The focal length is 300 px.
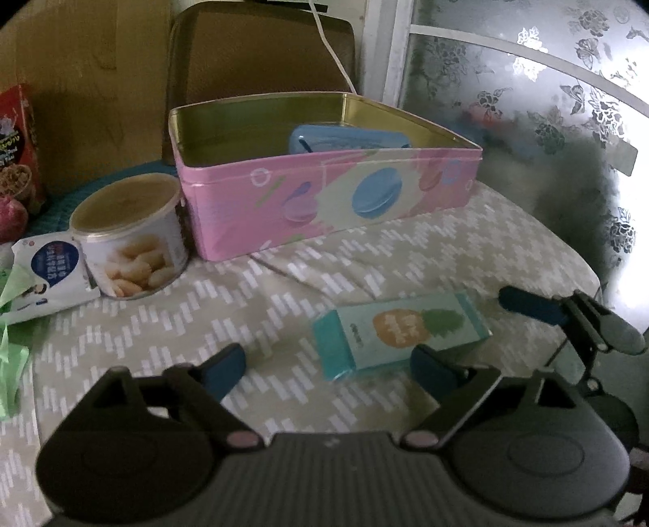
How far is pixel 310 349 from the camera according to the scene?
0.16 metres

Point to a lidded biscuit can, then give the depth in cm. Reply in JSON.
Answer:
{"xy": [130, 235], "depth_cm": 14.7}

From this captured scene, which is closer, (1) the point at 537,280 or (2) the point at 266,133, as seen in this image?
(1) the point at 537,280

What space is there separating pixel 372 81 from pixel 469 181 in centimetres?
43.7

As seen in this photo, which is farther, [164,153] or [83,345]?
[164,153]

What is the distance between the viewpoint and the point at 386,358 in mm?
152

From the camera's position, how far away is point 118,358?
0.14 metres

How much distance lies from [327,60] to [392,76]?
17.1 centimetres

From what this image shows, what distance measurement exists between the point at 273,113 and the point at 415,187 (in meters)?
0.30

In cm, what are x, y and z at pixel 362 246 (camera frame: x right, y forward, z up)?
(2.4, 23.4, 2.4)

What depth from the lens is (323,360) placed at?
157mm

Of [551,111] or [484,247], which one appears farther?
[551,111]

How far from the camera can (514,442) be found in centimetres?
4.9

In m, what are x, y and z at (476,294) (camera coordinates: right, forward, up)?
(0.109, 0.209, -0.013)

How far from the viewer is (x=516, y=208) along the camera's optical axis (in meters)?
0.35

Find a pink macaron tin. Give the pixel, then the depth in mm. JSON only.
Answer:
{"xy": [325, 195], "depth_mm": 216}

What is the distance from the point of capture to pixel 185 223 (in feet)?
0.63

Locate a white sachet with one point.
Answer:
(49, 272)

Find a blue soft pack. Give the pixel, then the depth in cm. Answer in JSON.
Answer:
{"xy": [349, 140], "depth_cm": 33.7}

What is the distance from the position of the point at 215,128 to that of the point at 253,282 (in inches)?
13.21

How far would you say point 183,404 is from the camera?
0.08m
